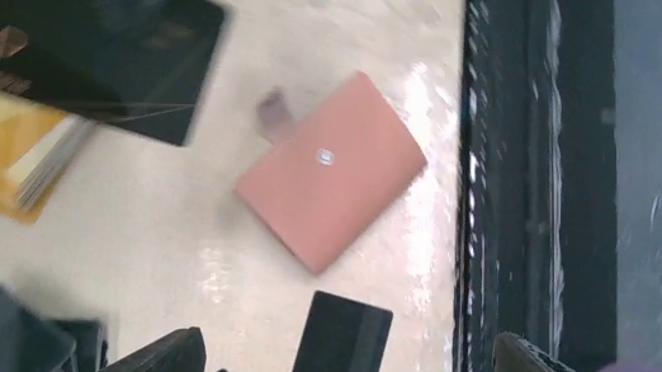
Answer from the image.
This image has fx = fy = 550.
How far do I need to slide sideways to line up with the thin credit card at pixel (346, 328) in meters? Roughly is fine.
Approximately 0.01 metres left.
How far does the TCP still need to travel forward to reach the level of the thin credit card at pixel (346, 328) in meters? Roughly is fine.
0.12 metres from the fingertips.
